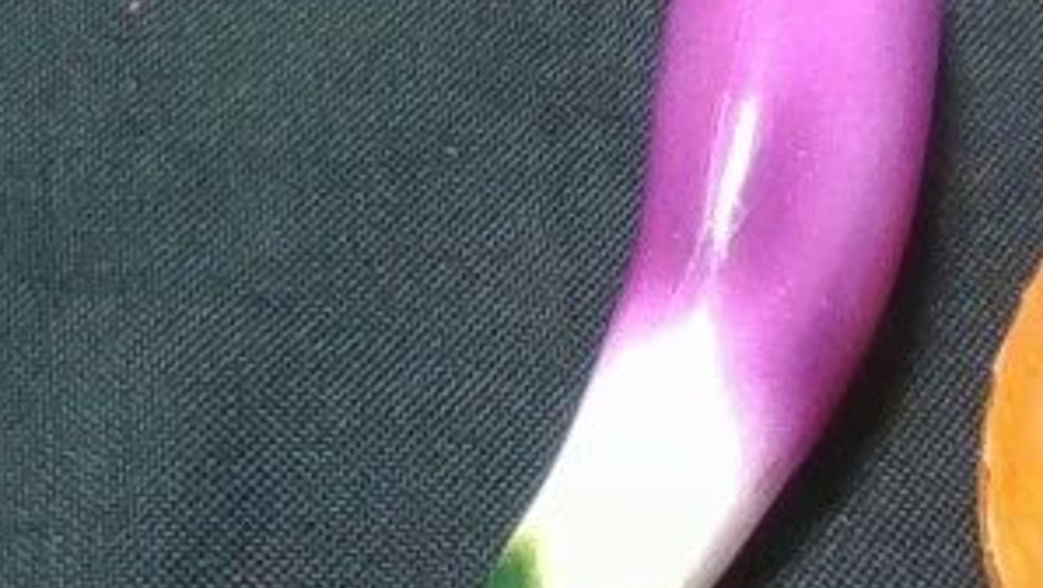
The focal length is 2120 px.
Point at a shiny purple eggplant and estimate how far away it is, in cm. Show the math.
Location: (803, 15)
Edges: (616, 304), (849, 380)
Span in the image = √((849 − 616)² + (380 − 304)²) = 245 px
True span ≈ 4.0 cm
Distance from the camera = focal length × true span / span in the image = 2120 × 4.0 / 245 = 34.6 cm
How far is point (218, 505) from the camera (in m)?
0.364
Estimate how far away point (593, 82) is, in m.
0.411
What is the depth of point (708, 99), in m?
0.366
